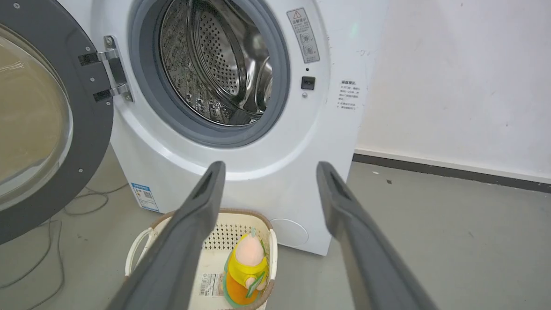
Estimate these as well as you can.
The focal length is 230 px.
<question>In this image, which is closer: the point at 204,301 or the point at 36,47?</question>
<answer>point at 36,47</answer>
<question>In this image, which is closer: the point at 479,296 or the point at 477,163?</question>
<answer>point at 479,296</answer>
<question>In this image, which is closer: the point at 419,70 or the point at 87,3?</question>
<answer>point at 87,3</answer>
<question>Please report the distance between the lens and the point at 144,6. Use cm.</question>
<answer>39.0</answer>
<question>Q: distance between the point at 419,70 and the point at 479,296? Use cm.</question>
<answer>67.3</answer>
<question>Estimate the distance that separates the point at 204,301 and the point at 144,6. Use cm.</question>
<answer>63.4</answer>
<question>How distant is the point at 87,3 from the point at 477,163? Use cm.</question>
<answer>127.0</answer>
